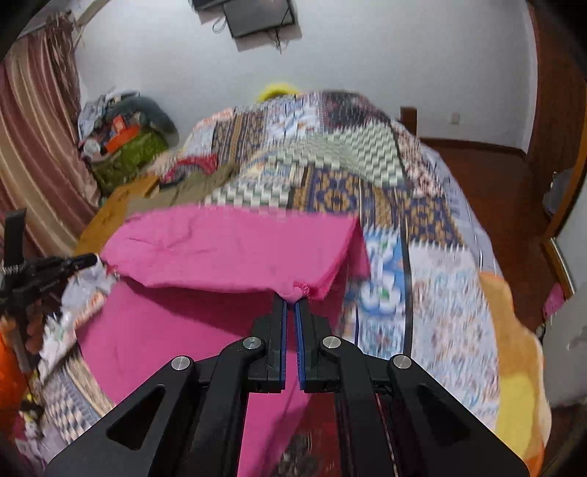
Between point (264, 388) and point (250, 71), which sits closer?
point (264, 388)

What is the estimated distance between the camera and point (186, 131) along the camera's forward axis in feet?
4.953

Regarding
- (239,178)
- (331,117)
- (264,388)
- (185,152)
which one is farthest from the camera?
(185,152)

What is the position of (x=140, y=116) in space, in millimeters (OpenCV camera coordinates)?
(-1078, -934, 1213)

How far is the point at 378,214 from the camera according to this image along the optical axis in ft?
1.068

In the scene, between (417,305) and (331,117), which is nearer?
(417,305)

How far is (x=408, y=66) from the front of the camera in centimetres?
94.2

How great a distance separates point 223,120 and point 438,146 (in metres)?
1.520

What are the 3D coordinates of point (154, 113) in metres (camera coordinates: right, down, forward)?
(-0.982, -0.962, 1.263)

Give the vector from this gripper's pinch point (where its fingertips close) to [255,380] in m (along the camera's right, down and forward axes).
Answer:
(-0.012, 0.009, -0.063)

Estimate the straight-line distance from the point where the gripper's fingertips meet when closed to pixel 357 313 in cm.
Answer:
12.6

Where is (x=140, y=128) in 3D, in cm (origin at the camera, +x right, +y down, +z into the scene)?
(-110.0, -85.9, 128.3)

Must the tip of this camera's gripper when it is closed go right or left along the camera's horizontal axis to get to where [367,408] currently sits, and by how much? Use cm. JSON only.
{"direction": "right", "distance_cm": 2.1}

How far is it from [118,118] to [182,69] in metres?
0.568

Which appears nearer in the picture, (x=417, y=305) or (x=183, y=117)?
(x=417, y=305)

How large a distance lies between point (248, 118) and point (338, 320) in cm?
72.3

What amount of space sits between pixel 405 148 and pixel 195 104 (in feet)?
5.053

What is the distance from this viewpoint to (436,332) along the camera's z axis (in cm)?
18.3

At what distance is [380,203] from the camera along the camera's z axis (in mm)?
332

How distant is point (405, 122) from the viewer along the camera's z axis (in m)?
0.732

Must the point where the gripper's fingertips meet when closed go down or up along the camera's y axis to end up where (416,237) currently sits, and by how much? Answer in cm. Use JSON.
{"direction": "up", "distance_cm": 4.5}

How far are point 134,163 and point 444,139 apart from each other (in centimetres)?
225.7

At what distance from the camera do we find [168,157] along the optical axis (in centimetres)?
97.9

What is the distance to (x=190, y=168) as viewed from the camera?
64.1 centimetres

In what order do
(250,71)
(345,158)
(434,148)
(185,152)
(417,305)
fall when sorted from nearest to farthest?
(417,305)
(345,158)
(185,152)
(250,71)
(434,148)

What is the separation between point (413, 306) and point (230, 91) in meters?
1.599

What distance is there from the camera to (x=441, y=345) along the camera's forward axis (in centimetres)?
16.9
